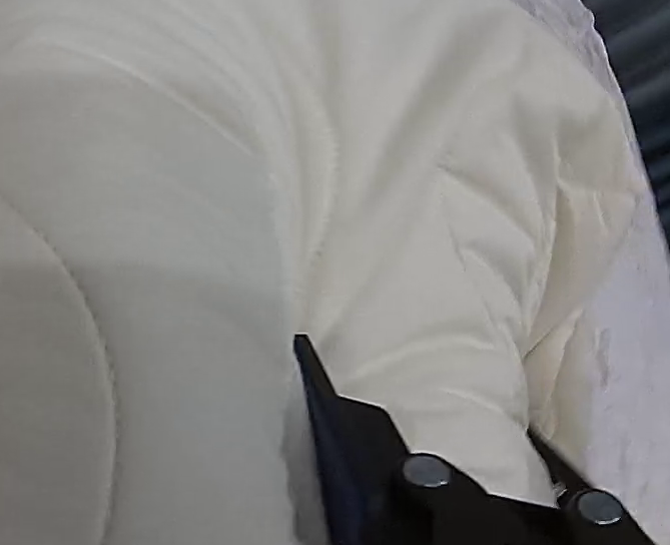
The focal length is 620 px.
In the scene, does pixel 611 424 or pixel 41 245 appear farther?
pixel 611 424

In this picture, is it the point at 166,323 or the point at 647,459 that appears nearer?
the point at 166,323

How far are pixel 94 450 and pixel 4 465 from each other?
12 millimetres

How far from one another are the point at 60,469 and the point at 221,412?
0.080ft

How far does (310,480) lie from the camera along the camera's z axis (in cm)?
9.3

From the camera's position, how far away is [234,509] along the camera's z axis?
0.079 metres

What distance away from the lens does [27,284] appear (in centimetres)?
7.8

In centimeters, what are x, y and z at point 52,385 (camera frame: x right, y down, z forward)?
(-3.6, 1.5, 7.3)

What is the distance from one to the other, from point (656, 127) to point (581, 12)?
50.1 cm

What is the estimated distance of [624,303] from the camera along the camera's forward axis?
666mm

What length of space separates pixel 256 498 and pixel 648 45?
177.2 centimetres

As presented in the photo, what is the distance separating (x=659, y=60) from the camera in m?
1.448

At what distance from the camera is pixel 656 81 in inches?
57.06

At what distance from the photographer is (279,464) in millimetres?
90

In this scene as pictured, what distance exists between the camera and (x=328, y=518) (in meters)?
0.088

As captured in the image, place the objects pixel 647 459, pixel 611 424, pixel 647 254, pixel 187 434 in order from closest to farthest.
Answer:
pixel 187 434
pixel 611 424
pixel 647 459
pixel 647 254

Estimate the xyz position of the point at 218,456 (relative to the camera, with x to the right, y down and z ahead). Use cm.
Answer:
(-1.5, 2.5, 8.1)

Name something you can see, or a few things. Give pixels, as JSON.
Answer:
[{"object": "cream quilted cover", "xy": [249, 98]}]
